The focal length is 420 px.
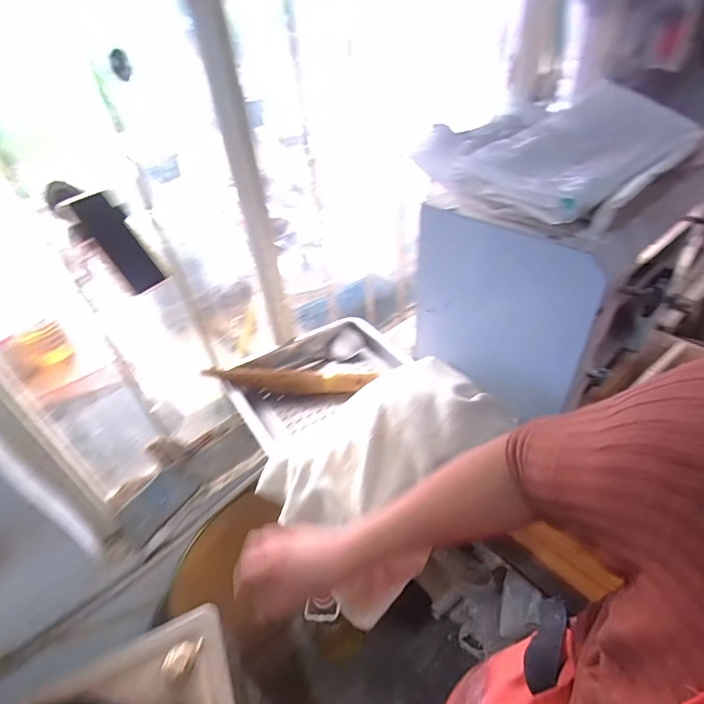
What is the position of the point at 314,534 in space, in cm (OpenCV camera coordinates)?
(-4.3, 20.5, 47.1)

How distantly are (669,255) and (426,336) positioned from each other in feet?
1.684

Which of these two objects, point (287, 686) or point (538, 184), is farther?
point (287, 686)

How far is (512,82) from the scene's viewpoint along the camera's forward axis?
2.189 meters

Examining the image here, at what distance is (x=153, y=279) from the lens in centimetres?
68.7

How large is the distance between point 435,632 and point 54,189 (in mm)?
1541

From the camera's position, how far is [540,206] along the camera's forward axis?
599 millimetres

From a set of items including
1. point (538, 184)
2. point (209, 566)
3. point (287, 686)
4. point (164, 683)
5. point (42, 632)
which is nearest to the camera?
point (538, 184)

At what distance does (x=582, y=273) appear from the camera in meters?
0.716

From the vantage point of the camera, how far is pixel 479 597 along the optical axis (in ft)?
3.827

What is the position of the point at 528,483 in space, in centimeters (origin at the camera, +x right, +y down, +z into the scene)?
(15.2, 11.2, 35.9)

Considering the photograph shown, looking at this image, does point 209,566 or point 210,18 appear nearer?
point 210,18

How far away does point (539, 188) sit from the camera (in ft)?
2.030

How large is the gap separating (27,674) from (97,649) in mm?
128

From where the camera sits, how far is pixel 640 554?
0.737ft

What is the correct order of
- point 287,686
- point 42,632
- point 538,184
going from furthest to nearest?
point 287,686 → point 42,632 → point 538,184

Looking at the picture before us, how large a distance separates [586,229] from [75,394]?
124.2 centimetres

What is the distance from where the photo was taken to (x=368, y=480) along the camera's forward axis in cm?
62.8

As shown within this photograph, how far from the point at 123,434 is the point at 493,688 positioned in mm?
885

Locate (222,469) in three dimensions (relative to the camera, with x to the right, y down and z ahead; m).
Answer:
(-0.339, 0.308, 1.094)

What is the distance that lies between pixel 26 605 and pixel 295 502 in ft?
2.140

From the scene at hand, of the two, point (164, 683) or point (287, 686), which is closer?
point (164, 683)

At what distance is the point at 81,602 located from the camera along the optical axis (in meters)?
0.890
